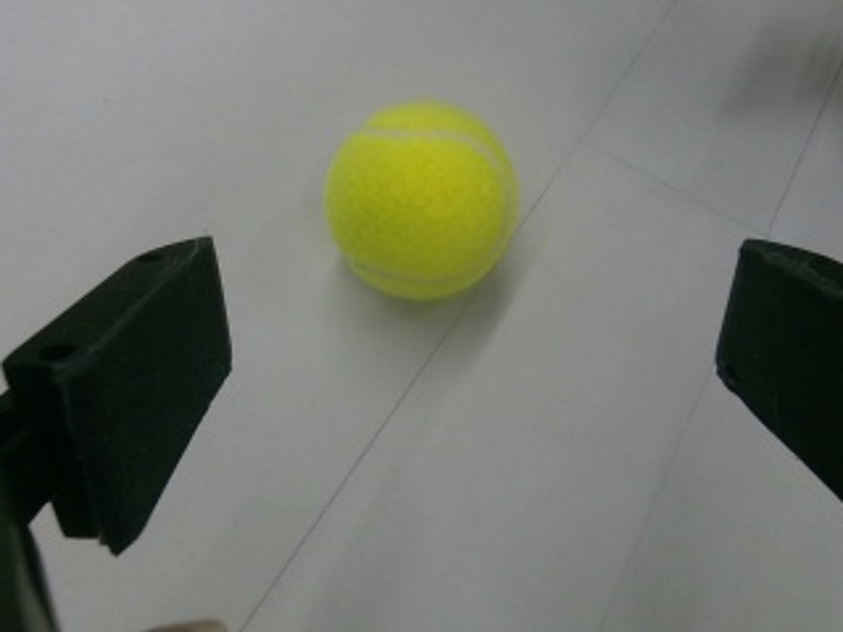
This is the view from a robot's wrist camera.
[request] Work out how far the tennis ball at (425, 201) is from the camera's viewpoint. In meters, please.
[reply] Depth: 0.171 m.
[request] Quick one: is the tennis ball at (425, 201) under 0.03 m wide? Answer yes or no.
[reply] no
